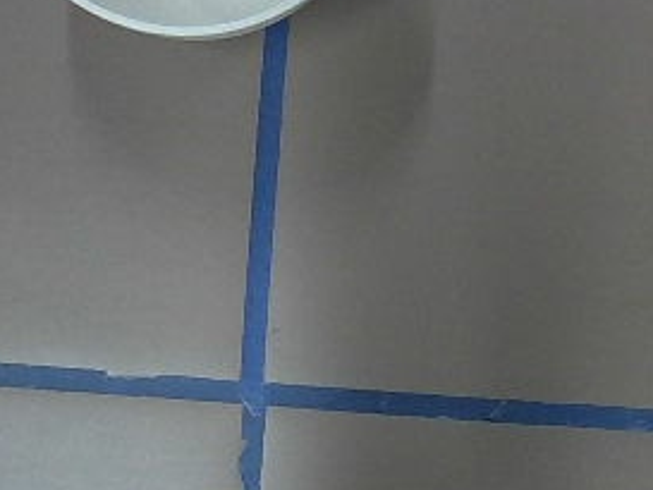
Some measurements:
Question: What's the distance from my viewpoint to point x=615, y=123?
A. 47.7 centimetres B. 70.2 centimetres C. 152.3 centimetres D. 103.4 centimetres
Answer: A

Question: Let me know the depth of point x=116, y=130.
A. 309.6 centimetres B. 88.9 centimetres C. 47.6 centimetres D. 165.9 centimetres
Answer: C

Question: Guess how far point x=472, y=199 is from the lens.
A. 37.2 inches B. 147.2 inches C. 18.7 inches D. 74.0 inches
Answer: C

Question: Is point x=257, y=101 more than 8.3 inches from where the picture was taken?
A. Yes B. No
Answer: A

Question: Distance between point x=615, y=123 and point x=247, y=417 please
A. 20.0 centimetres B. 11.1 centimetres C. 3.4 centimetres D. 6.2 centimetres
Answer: A

